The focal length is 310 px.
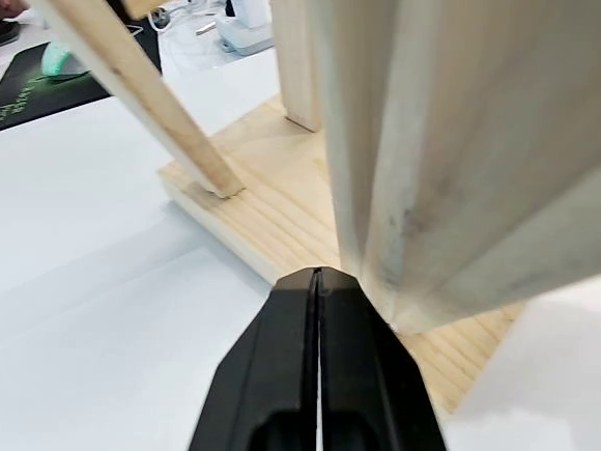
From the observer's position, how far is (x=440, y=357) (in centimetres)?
13.2

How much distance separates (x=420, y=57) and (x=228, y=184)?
0.534 ft

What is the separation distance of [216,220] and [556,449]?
20.5cm

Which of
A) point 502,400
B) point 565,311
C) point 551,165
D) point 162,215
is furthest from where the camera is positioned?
point 162,215

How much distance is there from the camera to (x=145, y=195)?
0.889ft

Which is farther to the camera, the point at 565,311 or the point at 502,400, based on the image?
the point at 565,311

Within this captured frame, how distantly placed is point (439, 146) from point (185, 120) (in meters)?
0.16

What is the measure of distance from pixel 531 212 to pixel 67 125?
1.457 ft

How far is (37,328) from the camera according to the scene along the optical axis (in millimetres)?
201

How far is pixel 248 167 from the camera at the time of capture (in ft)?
0.72

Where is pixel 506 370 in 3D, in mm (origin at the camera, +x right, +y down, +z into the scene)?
(99, 70, 141)

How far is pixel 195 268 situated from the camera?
0.21 meters

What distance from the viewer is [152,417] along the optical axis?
0.504ft

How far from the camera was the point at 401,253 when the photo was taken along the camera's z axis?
0.08 meters

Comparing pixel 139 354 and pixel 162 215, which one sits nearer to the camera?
pixel 139 354

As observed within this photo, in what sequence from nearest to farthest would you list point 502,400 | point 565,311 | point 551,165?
point 551,165 < point 502,400 < point 565,311

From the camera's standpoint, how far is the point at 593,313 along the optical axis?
153 mm

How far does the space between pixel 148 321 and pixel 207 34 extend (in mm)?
445

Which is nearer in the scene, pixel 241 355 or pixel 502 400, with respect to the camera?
pixel 241 355

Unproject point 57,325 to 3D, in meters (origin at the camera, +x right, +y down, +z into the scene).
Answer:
(-0.153, 0.063, 0.200)

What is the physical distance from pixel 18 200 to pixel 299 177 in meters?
0.26

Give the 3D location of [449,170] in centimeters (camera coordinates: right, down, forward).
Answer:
(3.1, -1.1, 6.5)

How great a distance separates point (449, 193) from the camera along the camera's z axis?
2.66 inches
